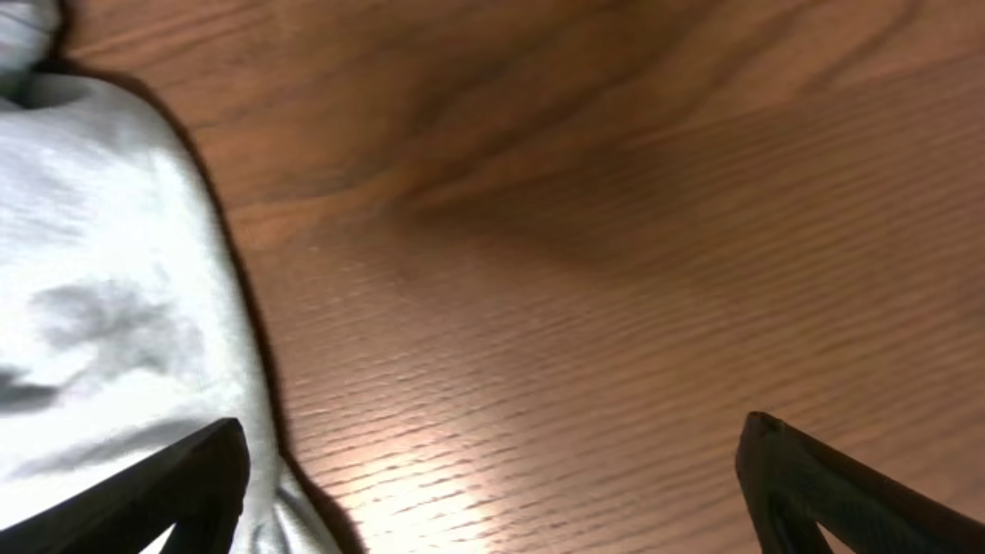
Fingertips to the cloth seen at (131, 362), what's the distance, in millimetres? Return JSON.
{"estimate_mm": 152}
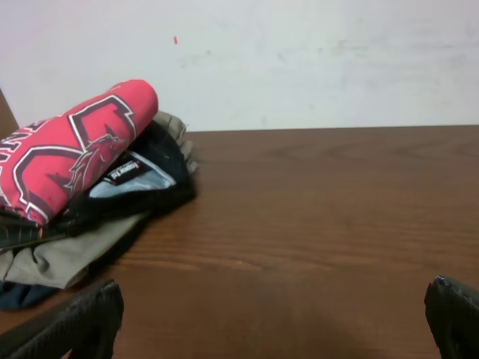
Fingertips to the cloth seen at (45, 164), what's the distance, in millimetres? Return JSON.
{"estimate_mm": 281}
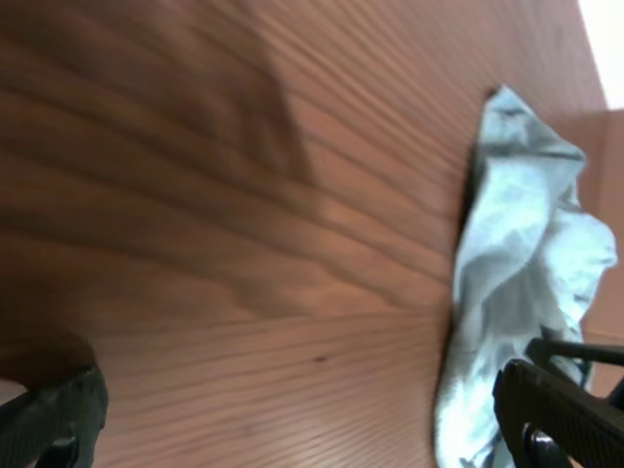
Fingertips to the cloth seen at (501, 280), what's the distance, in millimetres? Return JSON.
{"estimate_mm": 216}
